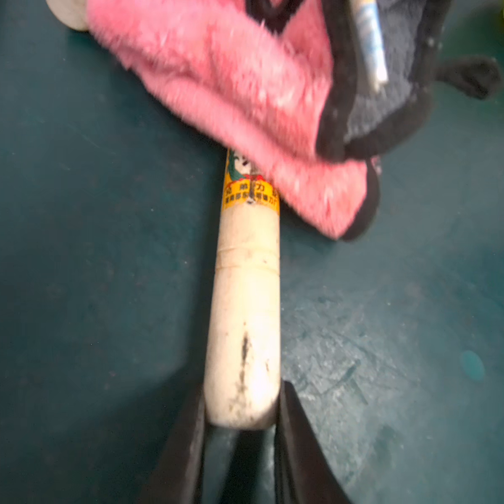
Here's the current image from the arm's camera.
the pink fuzzy rag at pixel (243, 81) target offset from fingertips (mm) ... right by 1, up by 91 and forward by 40
